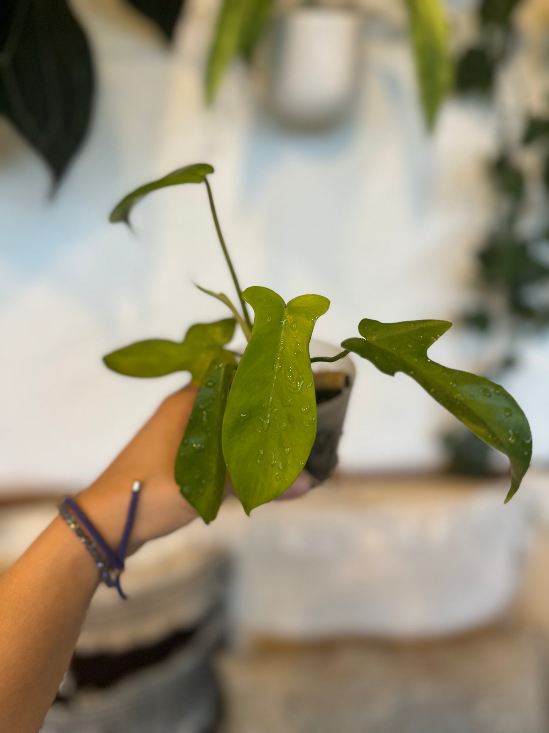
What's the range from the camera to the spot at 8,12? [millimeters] About 646 millimetres.
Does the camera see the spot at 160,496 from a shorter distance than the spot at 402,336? No
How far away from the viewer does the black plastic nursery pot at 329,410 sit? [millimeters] 466 millimetres.
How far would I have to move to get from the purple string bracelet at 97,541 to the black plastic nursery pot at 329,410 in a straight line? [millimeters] That's roughly 165 millimetres.
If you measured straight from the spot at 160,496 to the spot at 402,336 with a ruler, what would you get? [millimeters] I'd say 188 millimetres.
